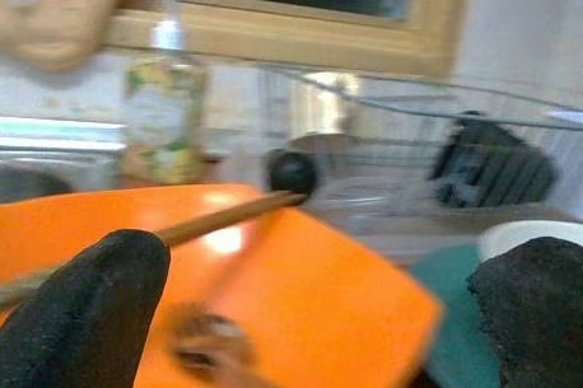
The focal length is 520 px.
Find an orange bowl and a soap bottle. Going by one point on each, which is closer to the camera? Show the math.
Orange bowl: pixel (278, 270), depth ≈ 28.7 cm
Soap bottle: pixel (167, 83), depth ≈ 48.6 cm
Depths: 28.7 < 48.6
Closer to the camera: orange bowl
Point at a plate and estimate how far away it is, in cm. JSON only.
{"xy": [462, 360], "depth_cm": 26.4}
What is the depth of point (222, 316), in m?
0.27
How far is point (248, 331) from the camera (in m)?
0.27
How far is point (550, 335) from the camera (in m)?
0.08
